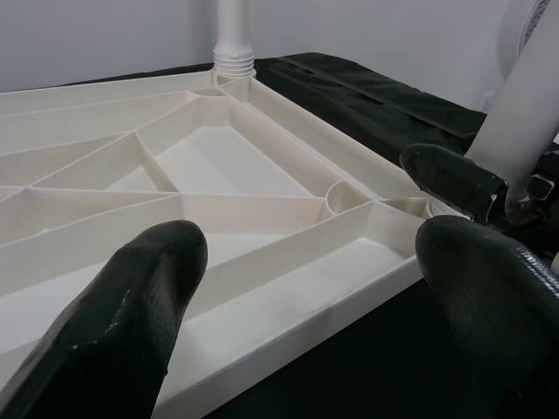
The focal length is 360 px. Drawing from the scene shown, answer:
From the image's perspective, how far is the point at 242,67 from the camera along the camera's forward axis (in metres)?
0.392

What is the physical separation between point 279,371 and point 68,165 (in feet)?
0.660

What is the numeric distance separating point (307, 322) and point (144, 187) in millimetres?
169

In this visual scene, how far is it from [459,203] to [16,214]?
248 mm

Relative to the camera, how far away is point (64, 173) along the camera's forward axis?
24.0 cm

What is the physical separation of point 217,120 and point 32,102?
0.519 ft

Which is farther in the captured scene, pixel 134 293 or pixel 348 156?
pixel 348 156

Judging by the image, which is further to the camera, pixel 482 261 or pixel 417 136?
pixel 417 136

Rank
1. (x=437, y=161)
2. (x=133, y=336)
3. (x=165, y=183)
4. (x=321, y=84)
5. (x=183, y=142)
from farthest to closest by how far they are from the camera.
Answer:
(x=321, y=84) > (x=183, y=142) > (x=165, y=183) > (x=437, y=161) > (x=133, y=336)

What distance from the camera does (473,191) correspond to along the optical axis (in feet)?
0.565

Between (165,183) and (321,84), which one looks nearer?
(165,183)

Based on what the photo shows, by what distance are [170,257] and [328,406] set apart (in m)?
0.116

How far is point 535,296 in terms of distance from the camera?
62 mm

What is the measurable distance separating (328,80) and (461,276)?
0.495 metres

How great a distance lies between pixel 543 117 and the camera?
0.175 meters

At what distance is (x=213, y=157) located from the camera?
31.4 cm

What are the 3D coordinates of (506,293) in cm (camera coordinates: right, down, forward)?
(4.3, 1.6, 6.8)

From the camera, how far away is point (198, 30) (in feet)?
1.655

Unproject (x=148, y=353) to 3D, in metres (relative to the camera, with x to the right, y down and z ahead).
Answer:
(-0.025, 0.027, 0.066)

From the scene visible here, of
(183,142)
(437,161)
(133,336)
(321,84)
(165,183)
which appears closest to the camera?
(133,336)

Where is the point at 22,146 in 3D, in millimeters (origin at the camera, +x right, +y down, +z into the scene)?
(-209, -50, 280)

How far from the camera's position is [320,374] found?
16.5cm

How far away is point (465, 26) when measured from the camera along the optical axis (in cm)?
83.1
